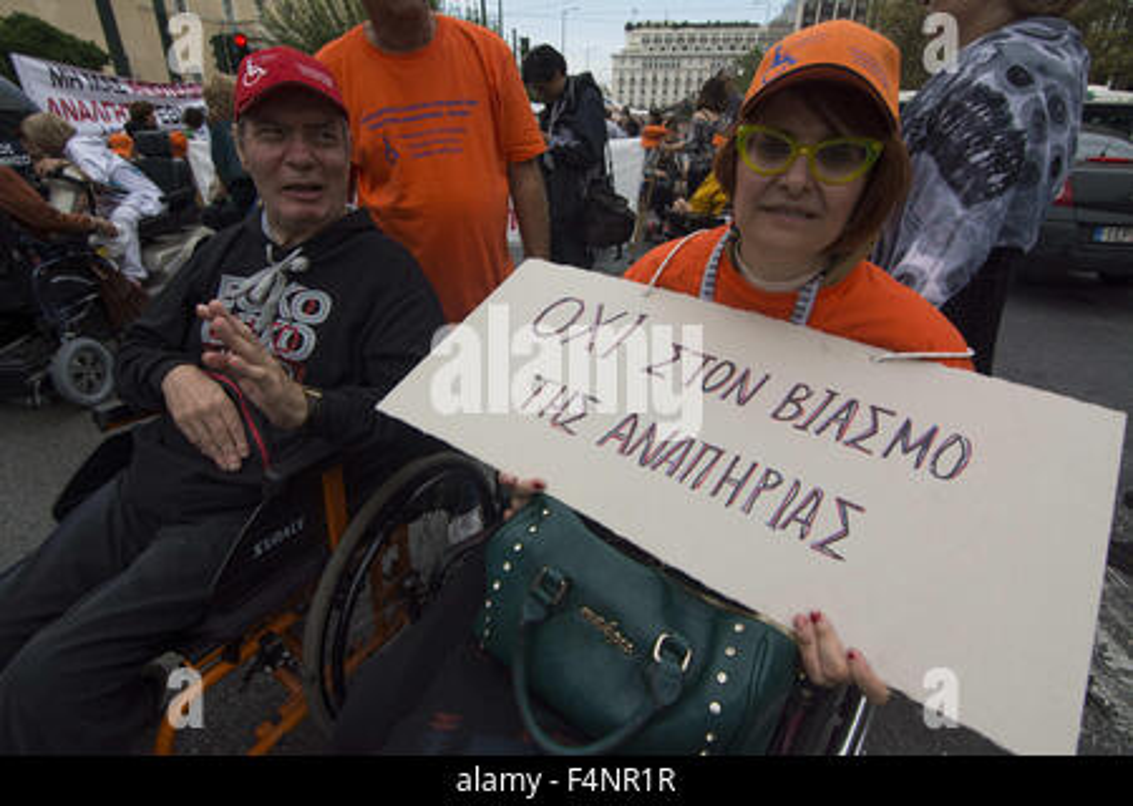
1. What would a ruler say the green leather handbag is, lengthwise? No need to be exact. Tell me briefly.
close to 319 mm
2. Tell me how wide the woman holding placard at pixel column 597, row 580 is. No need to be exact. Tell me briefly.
Around 452 mm across.
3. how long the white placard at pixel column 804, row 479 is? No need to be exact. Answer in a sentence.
It's 671 mm long.
